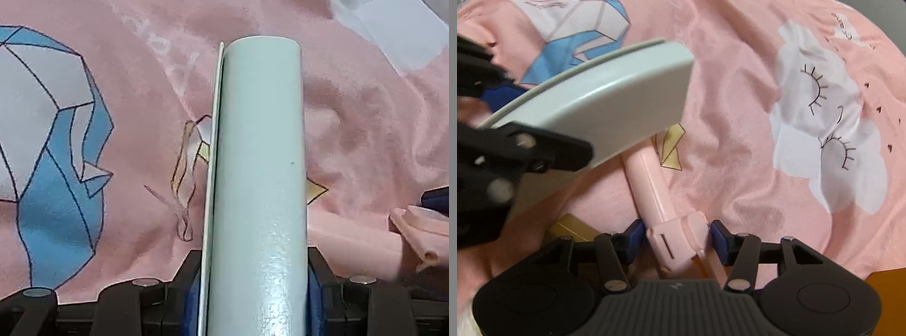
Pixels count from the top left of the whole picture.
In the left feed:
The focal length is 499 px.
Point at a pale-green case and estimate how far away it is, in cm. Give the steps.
Position in the image: (260, 203)
Opposite edges: (204, 216), (306, 218)
Span in pixels = sqrt((306 - 204)^2 + (218 - 216)^2) = 102 px
Physical span ≈ 2.8 cm
Distance from the camera = focal length * physical span / span in pixels = 499 * 2.8 / 102 = 13.7 cm
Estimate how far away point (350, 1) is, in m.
0.30
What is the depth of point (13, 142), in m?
0.16
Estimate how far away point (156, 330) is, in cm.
10.0
